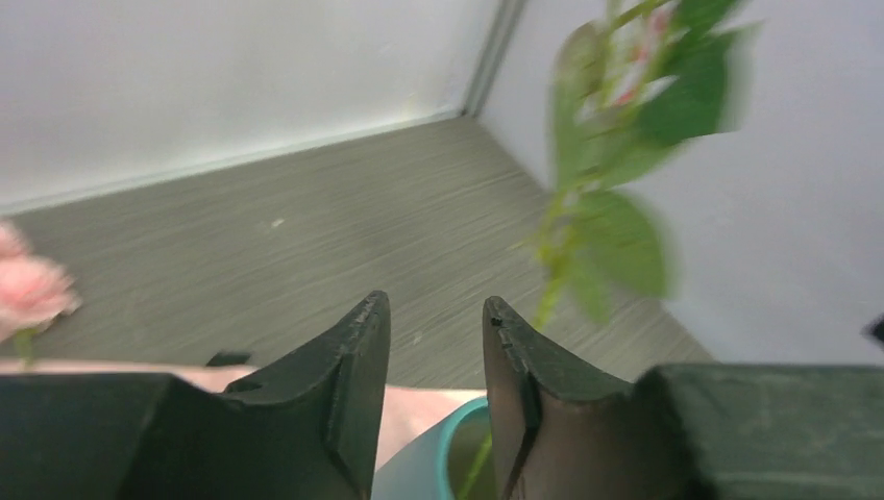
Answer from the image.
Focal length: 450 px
If the camera image were flipped horizontally, on which side of the flower near (38, 297) would the green stem near (473, 471) appear, left or right? Return JSON. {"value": "left"}
In a camera frame with z pointing forward, is the z-offset from the flower near (38, 297) to the green stem near (473, 471) negative or positive? Return JSON. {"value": "negative"}
From the point of view of a person staring straight into this camera, is the flower near (38, 297) toward their left or right? Return JSON. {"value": "right"}
